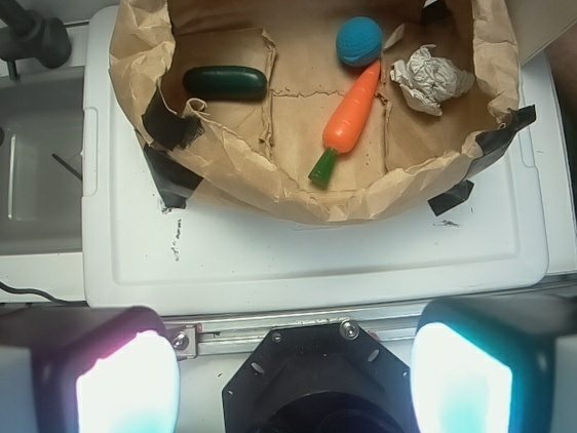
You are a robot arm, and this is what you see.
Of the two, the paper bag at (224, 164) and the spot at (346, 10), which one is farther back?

the spot at (346, 10)

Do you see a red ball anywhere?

no

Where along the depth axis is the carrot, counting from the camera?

0.272 m

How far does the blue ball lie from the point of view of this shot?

0.261 m

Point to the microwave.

no microwave in view

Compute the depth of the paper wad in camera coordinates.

0.255 m

